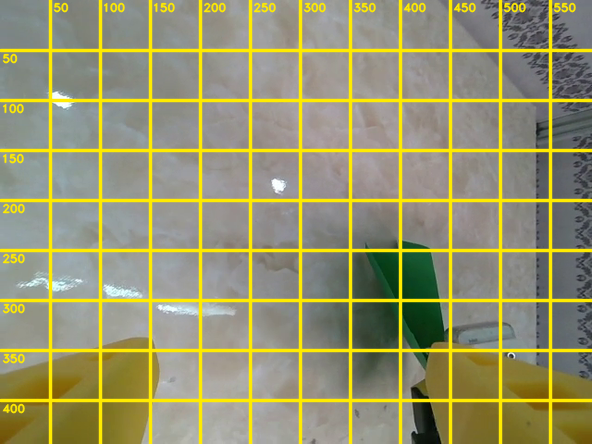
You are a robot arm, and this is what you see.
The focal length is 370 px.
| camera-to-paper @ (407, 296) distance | 0.33 meters |
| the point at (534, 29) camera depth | 0.57 meters |
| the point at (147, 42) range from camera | 0.26 meters |
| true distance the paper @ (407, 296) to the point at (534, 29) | 0.52 meters |
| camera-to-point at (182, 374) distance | 0.25 meters |
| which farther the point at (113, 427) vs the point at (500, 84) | The point at (500, 84) |
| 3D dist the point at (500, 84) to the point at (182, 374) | 0.69 meters |
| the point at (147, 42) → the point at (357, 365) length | 0.33 meters |
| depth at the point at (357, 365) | 0.36 meters |
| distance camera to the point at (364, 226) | 0.38 meters |
